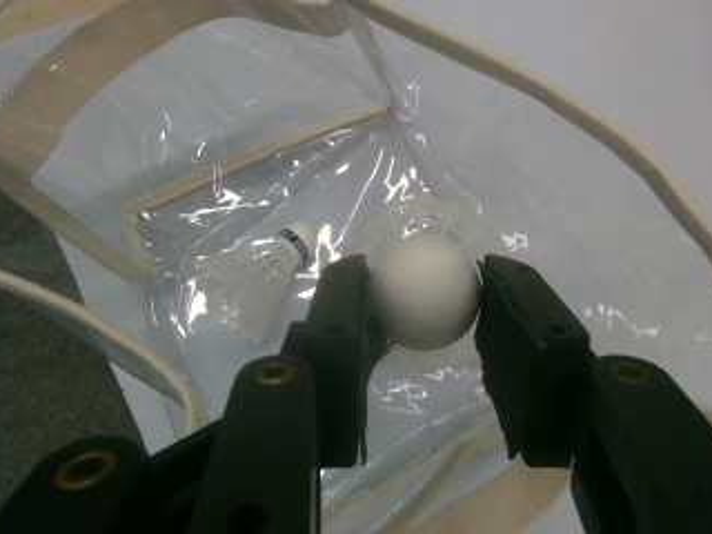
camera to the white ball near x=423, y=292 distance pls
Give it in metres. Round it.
about 0.09 m
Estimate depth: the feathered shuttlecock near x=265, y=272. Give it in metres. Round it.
about 0.30 m
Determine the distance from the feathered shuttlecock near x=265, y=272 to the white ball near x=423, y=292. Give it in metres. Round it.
about 0.22 m
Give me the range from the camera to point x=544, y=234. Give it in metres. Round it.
about 0.37 m
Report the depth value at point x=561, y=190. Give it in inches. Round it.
about 15 in
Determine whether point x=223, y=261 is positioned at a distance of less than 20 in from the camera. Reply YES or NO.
YES
